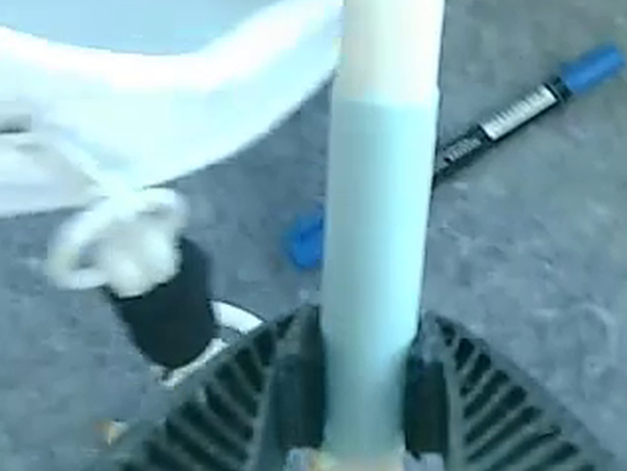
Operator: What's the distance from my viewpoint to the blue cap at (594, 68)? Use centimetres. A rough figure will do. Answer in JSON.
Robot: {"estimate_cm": 32}
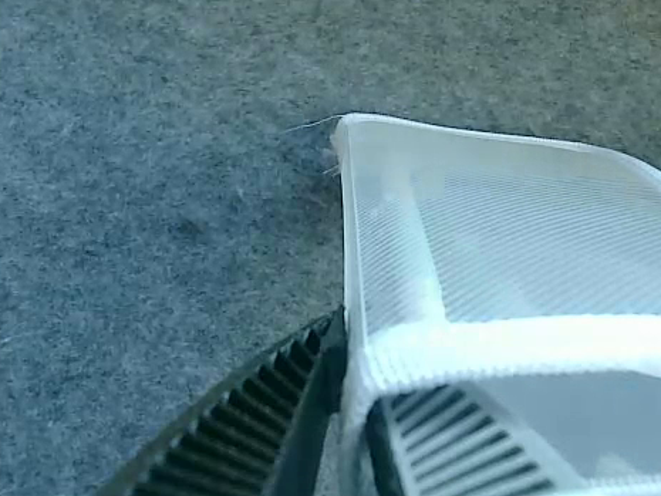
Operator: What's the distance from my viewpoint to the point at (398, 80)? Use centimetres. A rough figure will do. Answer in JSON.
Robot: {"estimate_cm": 35}
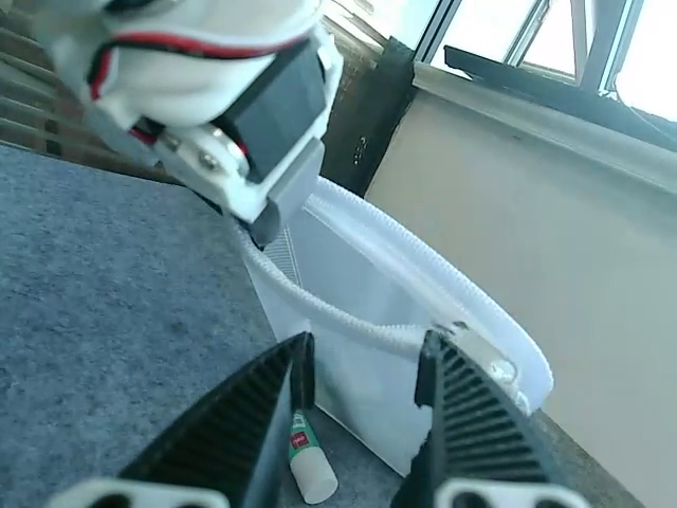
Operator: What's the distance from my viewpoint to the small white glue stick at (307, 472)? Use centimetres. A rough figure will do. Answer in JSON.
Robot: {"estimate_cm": 28}
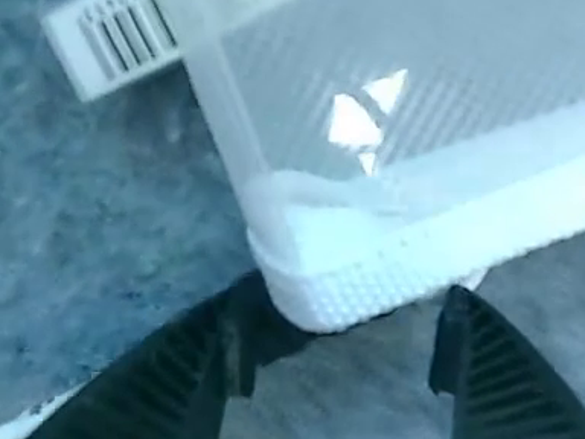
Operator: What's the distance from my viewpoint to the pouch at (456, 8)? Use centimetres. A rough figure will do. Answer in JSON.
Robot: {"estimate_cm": 11}
